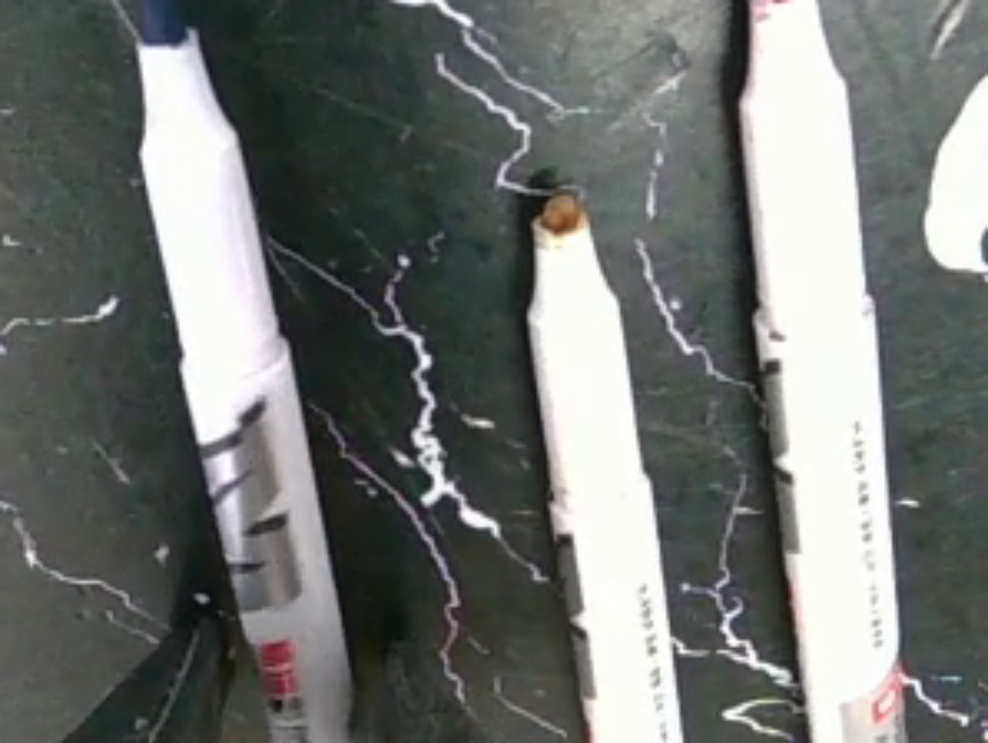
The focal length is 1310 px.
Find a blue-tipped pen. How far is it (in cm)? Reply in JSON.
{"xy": [247, 343], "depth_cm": 11.7}
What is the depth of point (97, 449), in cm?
13.1
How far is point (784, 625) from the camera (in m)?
0.14
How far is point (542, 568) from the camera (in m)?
0.14
